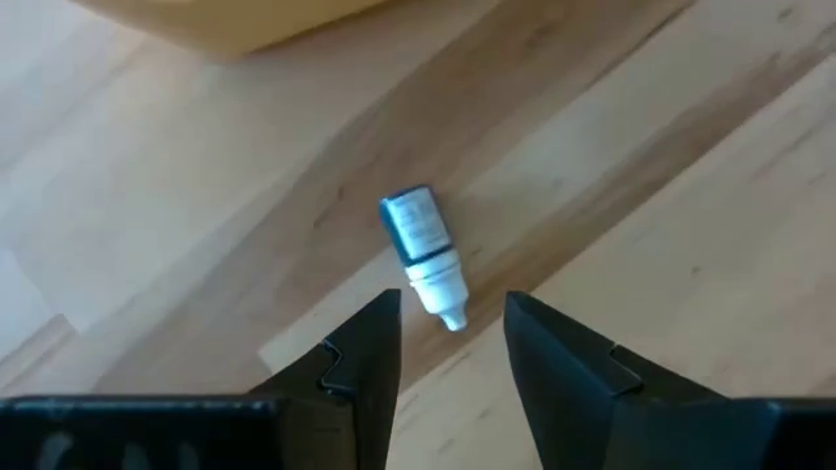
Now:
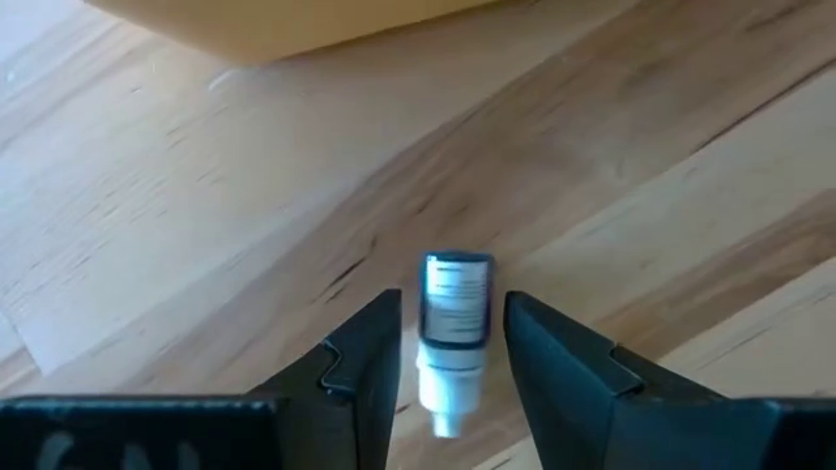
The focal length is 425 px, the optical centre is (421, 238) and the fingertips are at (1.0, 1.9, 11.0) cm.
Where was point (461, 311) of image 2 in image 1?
[425, 228]
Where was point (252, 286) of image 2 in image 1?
[248, 239]
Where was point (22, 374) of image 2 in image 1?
[59, 337]
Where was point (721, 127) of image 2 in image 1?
[603, 70]
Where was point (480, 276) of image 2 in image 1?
[427, 197]
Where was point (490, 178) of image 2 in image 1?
[427, 130]
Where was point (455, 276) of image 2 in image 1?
[410, 204]
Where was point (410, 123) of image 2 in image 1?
[359, 94]
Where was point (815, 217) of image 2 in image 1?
[680, 131]
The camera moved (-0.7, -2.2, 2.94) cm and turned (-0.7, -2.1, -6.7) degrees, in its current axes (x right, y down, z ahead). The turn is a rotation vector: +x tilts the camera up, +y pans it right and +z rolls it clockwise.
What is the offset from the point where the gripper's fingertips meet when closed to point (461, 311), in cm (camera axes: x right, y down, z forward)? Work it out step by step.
Match in image 1: (425, 228)
Lens distortion: small
Without the rotation = (425, 228) rotated by (0.7, 2.1, 6.7) degrees = (442, 224)
Disparity in y = 224 - 311 = -87 px
Pixels from centre = 224 - 238 = -14 px
Depth = (focal length * move down - pixels from centre * move ahead) / disparity = (425 * (-2.2) - (-14) * 2.94) / (-87) = (-935 - (-41.16)) / (-87) = -893.84 / (-87) = 10.3 cm
Right of the camera = (x - centre x) * depth / focal length = (461 - 421) * 10.3 / 425 = 1.0 cm
Down from the camera = (y - centre y) * depth / focal length = (311 - 238) * 10.3 / 425 = 1.8 cm
Offset = (right, down, depth) - fingertips = (1.0, 1.8, 10.3) - (1.0, 1.9, 11.0) = (0.0, -0.1, -0.7) cm
Between the fingers? yes
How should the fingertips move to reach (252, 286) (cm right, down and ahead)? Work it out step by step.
Match in image 1: (248, 239)
Lens distortion: small
Without the rotation = (248, 239) rotated by (0.7, 2.1, 6.7) degrees = (267, 215)
Disparity in y = 215 - 286 = -71 px
Pixels from centre = 215 - 238 = -23 px
Depth = (focal length * move down - pixels from centre * move ahead) / disparity = (425 * (-2.2) - (-23) * 2.94) / (-71) = (-935 - (-67.62)) / (-71) = -867.38 / (-71) = 12.2 cm
Right of the camera = (x - centre x) * depth / focal length = (252 - 421) * 12.2 / 425 = -4.9 cm
Down from the camera = (y - centre y) * depth / focal length = (286 - 238) * 12.2 / 425 = 1.4 cm
Offset = (right, down, depth) - fingertips = (-4.9, 1.4, 12.2) - (1.0, 1.9, 11.0) = (-5.9, -0.5, 1.2) cm
Between the fingers? no
